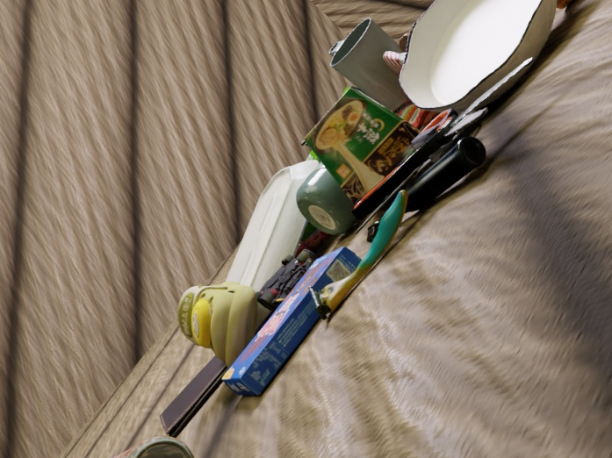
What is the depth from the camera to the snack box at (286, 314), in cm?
77.0
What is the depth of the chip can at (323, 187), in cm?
116.9
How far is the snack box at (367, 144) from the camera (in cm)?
90.0
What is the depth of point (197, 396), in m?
0.958
